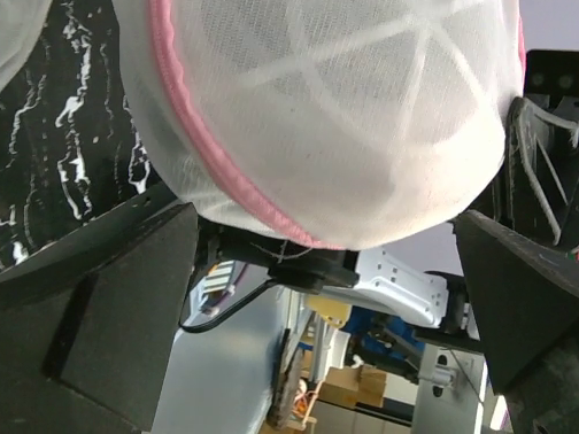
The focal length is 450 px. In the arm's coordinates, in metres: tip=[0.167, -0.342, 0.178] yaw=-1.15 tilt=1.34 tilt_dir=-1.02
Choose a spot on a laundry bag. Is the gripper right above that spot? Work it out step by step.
Laundry bag: at (323, 66)
Where the gripper would land: left of the image
Offset right in the image ≈ 0.019 m
Offset up in the image ≈ 0.047 m
Image right, in the arm's axes = (cos(yaw), sin(yaw)) = (cos(-1.15), sin(-1.15)) = (0.408, -0.913)
Image up, in the arm's axes = (-sin(yaw), cos(yaw)) = (0.913, 0.408)
Move = offset right · image right + offset up · image up = 0.019 · (0.408, -0.913) + 0.047 · (0.913, 0.408) = (0.051, 0.002) m
New position = tip + move = (0.167, -0.342) + (0.051, 0.002) = (0.218, -0.340) m
Length of the move = √(0.051² + 0.002²) = 0.051 m
Lined up (within 0.02 m)? 0.051 ≥ 0.02, so no
